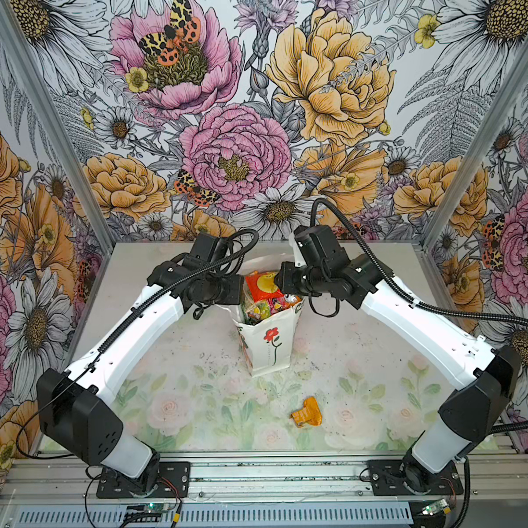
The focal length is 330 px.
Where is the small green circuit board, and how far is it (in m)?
(430, 509), 0.729 m
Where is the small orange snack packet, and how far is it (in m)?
(310, 414), 0.838 m
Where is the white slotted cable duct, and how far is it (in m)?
(390, 513), 0.723 m
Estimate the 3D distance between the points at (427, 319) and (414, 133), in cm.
69.6
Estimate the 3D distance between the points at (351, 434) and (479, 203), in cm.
76.8
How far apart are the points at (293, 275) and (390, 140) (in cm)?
58.0
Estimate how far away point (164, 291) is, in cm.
50.4
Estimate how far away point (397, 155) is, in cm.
101.3
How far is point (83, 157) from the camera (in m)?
0.994
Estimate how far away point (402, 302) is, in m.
0.501
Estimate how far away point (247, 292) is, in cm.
81.3
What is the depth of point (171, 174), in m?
1.043
